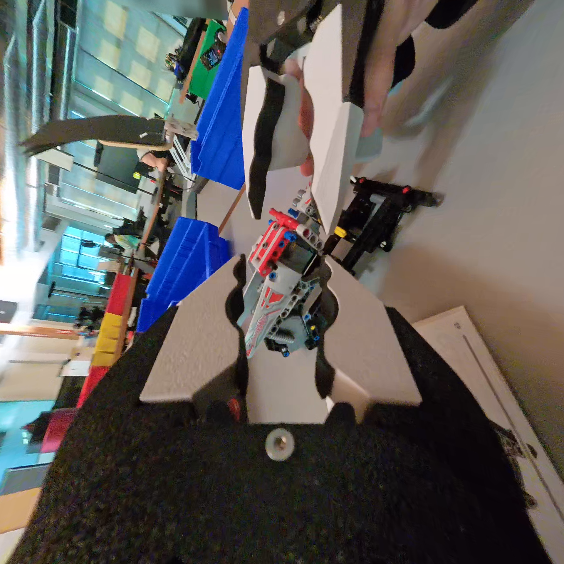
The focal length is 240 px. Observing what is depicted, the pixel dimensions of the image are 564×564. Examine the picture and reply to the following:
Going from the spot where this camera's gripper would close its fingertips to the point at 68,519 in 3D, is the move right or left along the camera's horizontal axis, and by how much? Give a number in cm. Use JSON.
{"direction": "left", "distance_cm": 3.8}

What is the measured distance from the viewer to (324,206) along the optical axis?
5.36 inches

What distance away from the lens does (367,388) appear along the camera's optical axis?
0.213 feet

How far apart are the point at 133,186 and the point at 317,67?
562.0cm

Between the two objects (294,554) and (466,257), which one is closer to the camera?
(294,554)

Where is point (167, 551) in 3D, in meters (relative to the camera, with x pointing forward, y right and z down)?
(0.037, -0.018, 0.043)

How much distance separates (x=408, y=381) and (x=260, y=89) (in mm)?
188

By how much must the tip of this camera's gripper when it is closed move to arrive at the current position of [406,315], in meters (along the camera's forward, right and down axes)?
(0.021, 0.092, 0.039)

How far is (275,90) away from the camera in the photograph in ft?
0.516

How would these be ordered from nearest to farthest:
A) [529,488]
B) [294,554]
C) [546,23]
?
1. [294,554]
2. [529,488]
3. [546,23]

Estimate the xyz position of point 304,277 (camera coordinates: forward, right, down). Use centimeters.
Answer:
(19.2, 1.8, -0.4)

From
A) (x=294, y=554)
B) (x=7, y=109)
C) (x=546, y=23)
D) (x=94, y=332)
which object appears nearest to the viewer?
(x=294, y=554)

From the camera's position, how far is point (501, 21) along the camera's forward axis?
16.9cm

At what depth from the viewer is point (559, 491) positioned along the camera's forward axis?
10.4cm

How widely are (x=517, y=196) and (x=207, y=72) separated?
1477 millimetres

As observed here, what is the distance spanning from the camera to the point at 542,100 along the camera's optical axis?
0.462 ft

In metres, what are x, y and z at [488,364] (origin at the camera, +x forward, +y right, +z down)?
(0.132, 0.115, 0.046)

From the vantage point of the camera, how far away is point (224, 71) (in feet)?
1.713

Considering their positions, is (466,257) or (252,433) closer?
(252,433)

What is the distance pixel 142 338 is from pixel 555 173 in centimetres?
21.7

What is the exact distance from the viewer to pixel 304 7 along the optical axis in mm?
116

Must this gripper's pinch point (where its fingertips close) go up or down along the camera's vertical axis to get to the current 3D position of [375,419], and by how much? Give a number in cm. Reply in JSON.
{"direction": "down", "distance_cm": 5.0}

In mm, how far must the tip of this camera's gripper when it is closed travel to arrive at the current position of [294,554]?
129

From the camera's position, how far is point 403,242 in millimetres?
190

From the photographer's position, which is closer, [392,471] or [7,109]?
[392,471]

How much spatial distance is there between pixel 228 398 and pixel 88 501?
0.113 ft

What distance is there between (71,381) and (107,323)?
868mm
